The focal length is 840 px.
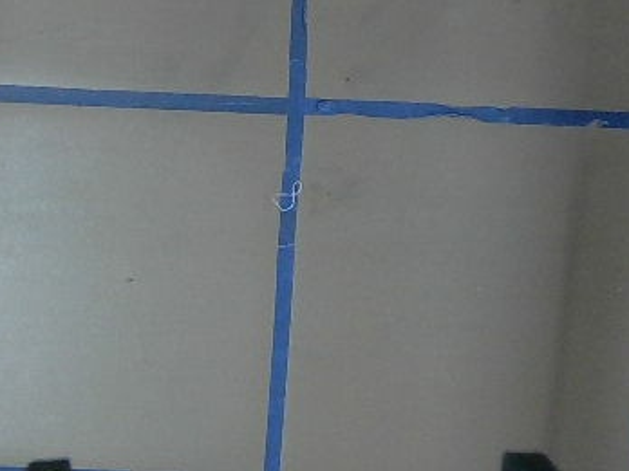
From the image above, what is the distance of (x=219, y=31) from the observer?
0.477 metres

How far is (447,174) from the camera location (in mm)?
510

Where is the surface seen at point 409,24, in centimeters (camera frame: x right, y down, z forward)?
(5.5, -12.2, 48.8)

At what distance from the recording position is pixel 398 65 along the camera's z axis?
49.3 centimetres

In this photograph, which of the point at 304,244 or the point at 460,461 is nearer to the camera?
the point at 304,244

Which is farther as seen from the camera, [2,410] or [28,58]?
[2,410]

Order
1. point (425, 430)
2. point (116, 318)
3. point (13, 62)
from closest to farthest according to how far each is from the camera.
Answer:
1. point (13, 62)
2. point (116, 318)
3. point (425, 430)

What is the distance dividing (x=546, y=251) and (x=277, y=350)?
173 millimetres

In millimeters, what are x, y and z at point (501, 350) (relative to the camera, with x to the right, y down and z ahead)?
(114, 70, 538)

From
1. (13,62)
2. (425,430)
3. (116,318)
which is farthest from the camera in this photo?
(425,430)

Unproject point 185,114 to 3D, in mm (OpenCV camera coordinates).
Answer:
(-75, -71, 485)

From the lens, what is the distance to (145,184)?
1.611 ft

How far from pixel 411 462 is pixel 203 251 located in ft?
0.617

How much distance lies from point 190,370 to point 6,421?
4.70 inches

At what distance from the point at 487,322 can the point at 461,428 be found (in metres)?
0.070

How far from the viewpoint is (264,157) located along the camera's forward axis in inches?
19.51

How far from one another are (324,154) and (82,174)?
0.144m

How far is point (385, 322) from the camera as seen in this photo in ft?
1.725

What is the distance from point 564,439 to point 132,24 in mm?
369

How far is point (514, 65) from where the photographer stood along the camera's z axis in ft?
1.642

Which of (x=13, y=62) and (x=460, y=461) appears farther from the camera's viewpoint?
(x=460, y=461)

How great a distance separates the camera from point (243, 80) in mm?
484

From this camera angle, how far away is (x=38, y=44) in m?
0.466
